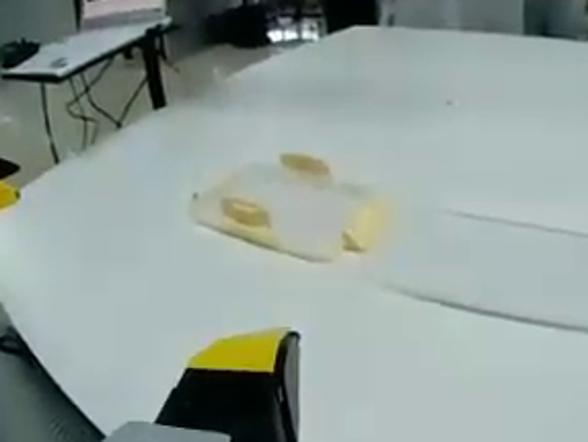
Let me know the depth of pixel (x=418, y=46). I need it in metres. 0.946
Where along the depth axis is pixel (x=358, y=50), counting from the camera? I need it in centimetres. 97.7
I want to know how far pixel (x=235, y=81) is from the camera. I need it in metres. 0.865
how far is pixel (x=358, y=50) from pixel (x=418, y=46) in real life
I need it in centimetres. 14.5
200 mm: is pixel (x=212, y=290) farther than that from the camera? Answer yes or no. Yes
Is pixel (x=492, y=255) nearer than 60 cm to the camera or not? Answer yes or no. Yes
